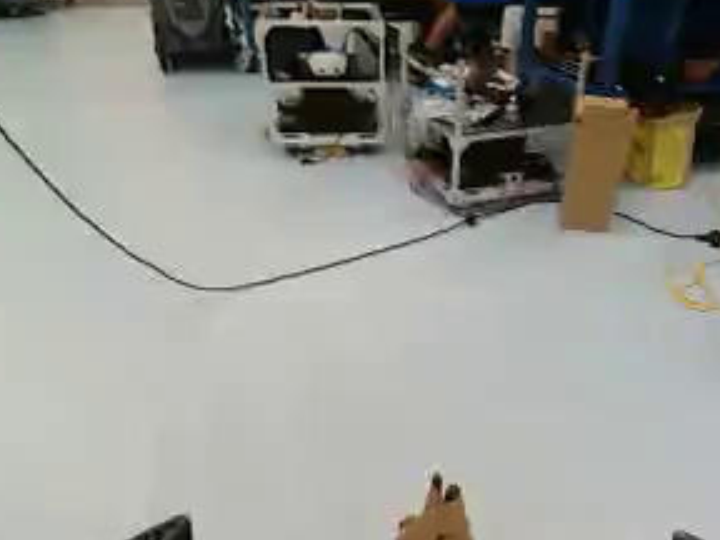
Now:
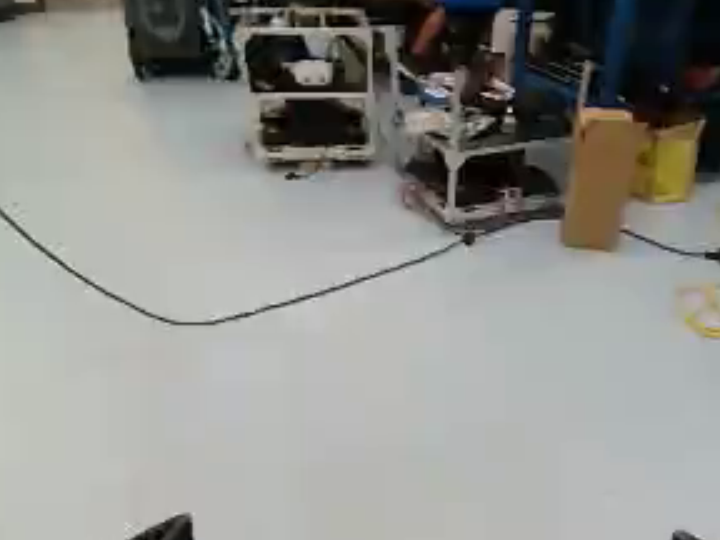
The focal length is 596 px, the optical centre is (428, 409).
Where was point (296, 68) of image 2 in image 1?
[312, 59]
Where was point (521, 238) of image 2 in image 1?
[521, 220]
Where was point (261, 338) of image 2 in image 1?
[274, 304]
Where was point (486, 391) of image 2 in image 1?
[480, 353]
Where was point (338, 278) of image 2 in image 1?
[349, 252]
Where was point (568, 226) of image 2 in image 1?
[566, 208]
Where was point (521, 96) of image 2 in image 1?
[525, 86]
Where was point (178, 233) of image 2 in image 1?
[199, 212]
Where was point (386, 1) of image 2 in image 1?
out of view
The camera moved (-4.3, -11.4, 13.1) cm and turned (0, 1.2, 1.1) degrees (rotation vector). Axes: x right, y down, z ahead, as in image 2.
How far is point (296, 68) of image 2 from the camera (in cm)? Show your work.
In image 1: (312, 59)
Lens distortion: small
With the camera's turn undone = (312, 59) rotated by (0, -1.2, -1.1) degrees = (292, 60)
Parallax in y = 60 - 68 = -8 px, too small to triangulate
Depth ≈ 236.4 cm
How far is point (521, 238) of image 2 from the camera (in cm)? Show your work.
In image 1: (521, 220)
Lens distortion: small
With the camera's turn undone = (521, 220) rotated by (0, -1.2, -1.1) degrees = (505, 219)
Parallax in y = 219 - 238 = -19 px
Pixels from centre = 219 - 409 = -190 px
Depth = (focal length · move down - pixels from centre · move ahead) / parallax = (596 · (-11.4) - (-190) · 13.1) / (-19) = (-6794.4 - (-2489)) / (-19) = -4305.4 / (-19) = 226.6 cm
